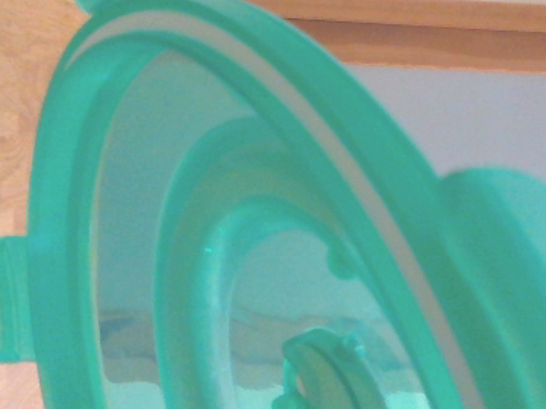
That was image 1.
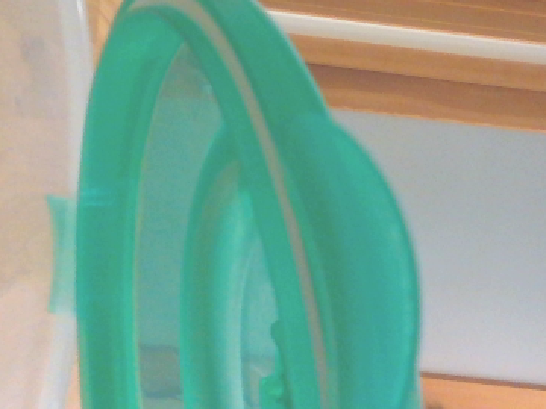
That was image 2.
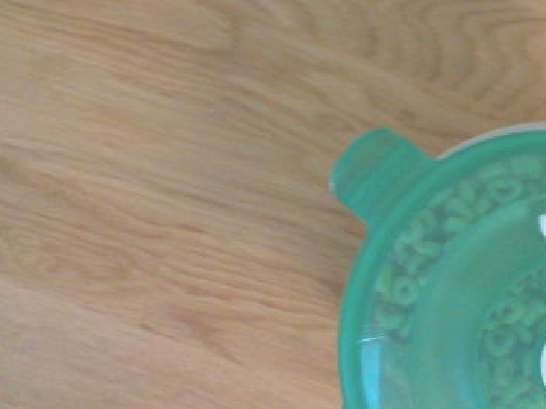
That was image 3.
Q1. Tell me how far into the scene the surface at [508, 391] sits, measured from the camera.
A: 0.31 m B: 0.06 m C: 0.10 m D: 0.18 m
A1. A

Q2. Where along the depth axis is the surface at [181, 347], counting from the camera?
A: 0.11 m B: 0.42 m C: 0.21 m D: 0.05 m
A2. B

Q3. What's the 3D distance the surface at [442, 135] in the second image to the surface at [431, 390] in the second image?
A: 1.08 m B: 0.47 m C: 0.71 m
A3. C

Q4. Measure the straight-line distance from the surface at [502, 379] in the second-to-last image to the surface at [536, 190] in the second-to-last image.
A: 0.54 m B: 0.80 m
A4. A

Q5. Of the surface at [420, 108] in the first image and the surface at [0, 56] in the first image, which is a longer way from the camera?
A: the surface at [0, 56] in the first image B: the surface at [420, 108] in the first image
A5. B

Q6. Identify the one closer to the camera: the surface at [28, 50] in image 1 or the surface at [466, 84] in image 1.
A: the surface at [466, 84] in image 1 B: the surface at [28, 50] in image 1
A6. B

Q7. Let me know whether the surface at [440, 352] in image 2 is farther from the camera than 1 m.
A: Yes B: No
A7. A

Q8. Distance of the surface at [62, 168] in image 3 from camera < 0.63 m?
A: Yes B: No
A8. A

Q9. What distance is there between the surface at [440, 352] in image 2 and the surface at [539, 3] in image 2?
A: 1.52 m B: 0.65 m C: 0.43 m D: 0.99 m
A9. D

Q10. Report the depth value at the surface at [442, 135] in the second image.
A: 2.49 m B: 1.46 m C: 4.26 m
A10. A

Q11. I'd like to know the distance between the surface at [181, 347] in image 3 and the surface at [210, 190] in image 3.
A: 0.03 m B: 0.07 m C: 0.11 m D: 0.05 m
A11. B

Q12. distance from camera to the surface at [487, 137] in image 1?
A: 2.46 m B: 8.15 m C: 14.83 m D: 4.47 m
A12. A

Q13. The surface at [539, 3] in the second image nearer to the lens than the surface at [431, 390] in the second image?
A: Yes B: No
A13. A

